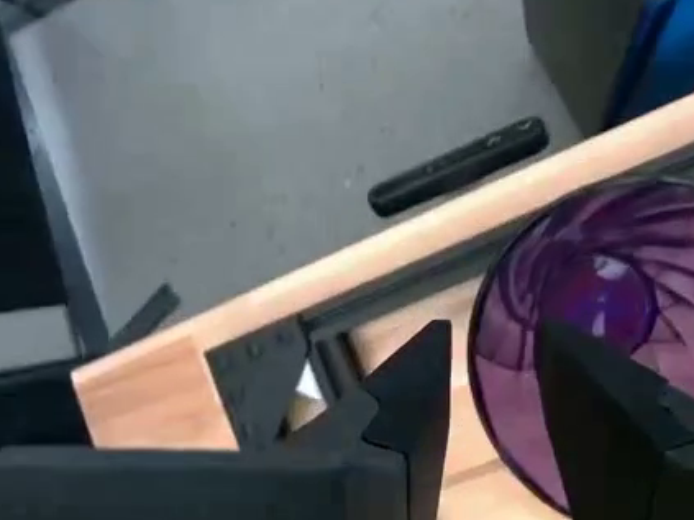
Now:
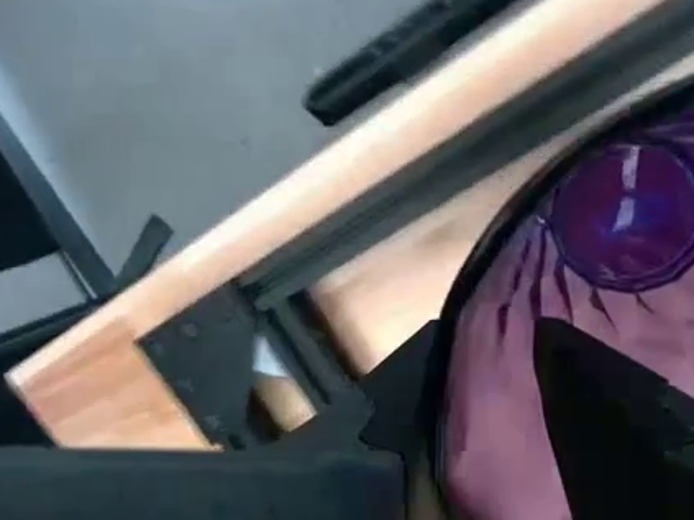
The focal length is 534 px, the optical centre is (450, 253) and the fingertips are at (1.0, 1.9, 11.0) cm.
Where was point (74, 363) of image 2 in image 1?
[135, 369]
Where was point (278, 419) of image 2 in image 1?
[293, 426]
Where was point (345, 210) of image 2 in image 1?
[393, 274]
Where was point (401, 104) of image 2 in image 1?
[446, 207]
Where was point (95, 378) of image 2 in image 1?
[149, 385]
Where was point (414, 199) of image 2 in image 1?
[448, 273]
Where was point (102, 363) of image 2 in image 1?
[160, 372]
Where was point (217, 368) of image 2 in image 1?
[266, 384]
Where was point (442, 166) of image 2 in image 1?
[471, 253]
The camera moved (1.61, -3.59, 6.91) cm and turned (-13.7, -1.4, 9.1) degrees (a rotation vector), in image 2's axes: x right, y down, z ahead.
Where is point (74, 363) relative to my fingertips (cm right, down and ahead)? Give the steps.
In image 1: (135, 369)
Lens distortion: small
With the camera's turn undone = (135, 369) rotated by (13.7, 1.4, -9.1) degrees = (173, 284)
Parallax in x = 173 - 74 = 99 px
Pixels from centre = 173 - 450 = -277 px
Depth = (focal length * move right - pixels from centre * move ahead) / parallax = (534 * 1.61 - (-277) * 6.91) / 99 = (859.74 - (-1914.07)) / 99 = 2773.81 / 99 = 28.0 cm
Right of the camera: about -20.0 cm
Down from the camera: about 5.9 cm
Offset = (right, down, depth) - fingertips = (-20.0, 5.9, 28.0) - (1.0, 1.9, 11.0) = (-21.0, 4.0, 17.0) cm
Between the fingers? no
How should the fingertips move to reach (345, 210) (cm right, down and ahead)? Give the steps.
In image 1: (393, 274)
Lens distortion: small
With the camera's turn undone = (393, 274) rotated by (13.7, 1.4, -9.1) degrees = (399, 153)
Parallax in y = 153 - 210 = -57 px
Pixels from centre = 153 - 253 = -100 px
Depth = (focal length * move down - pixels from centre * move ahead) / parallax = (534 * (-3.59) - (-100) * 6.91) / (-57) = (-1917.06 - (-691)) / (-57) = -1226.06 / (-57) = 21.5 cm
Right of the camera = (x - centre x) * depth / focal length = (345 - 450) * 21.5 / 534 = -4.2 cm
Down from the camera = (y - centre y) * depth / focal length = (210 - 253) * 21.5 / 534 = -1.7 cm
Offset = (right, down, depth) - fingertips = (-4.2, -1.7, 21.5) - (1.0, 1.9, 11.0) = (-5.2, -3.6, 10.5) cm
Between the fingers? no
